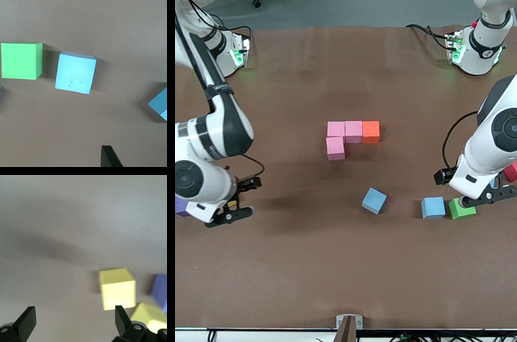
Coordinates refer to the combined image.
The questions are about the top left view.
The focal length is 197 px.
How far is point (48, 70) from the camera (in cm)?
39.5
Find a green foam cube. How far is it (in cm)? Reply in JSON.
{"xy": [22, 60], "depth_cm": 33.2}
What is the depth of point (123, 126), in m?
0.406
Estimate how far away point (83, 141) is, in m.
0.423
